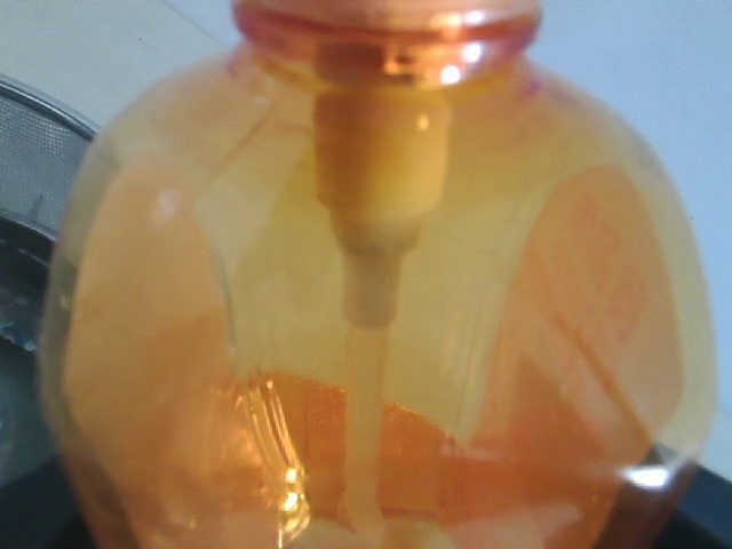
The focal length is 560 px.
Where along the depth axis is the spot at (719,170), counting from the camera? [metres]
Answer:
0.317 m.
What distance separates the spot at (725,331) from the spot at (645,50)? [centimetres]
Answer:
19.1 cm.
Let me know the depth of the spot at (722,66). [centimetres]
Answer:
28.8 cm.
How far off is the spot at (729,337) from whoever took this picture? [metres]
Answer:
0.368 m.
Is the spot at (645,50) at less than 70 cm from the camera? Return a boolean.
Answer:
True
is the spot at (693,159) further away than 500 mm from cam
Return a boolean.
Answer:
False
